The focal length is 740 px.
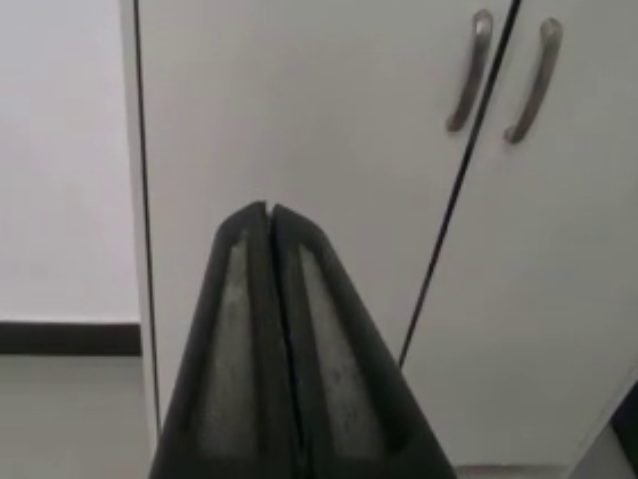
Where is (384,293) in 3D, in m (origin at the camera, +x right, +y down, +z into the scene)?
(0.063, 0.055, 0.769)

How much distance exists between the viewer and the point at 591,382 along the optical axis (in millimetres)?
916

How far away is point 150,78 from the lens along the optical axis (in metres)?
0.55

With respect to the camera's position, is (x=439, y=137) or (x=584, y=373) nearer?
(x=439, y=137)

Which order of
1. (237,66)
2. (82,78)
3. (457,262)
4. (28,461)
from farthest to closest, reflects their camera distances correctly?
(28,461) → (82,78) → (457,262) → (237,66)

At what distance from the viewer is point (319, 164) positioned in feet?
2.10

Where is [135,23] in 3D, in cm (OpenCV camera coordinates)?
(-12.9, -15.1, 50.8)

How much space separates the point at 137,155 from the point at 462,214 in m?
0.30

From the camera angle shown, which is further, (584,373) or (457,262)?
(584,373)

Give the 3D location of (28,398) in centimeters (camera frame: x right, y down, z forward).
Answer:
(-47.4, 25.8, 115.2)

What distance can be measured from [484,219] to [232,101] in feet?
0.89

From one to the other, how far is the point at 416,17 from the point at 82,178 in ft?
1.93

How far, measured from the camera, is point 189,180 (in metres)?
0.63

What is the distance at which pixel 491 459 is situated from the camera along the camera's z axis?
3.390 ft

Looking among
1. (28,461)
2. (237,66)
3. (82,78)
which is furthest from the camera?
(28,461)

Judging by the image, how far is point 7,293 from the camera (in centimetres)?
112.3

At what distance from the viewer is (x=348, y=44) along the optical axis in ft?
1.86

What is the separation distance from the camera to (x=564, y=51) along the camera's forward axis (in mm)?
602

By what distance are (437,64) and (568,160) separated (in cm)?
16.3

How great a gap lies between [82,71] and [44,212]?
0.786ft

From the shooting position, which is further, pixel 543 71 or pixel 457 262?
pixel 457 262

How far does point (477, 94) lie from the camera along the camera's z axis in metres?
0.61

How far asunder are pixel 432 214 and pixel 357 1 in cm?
22.9
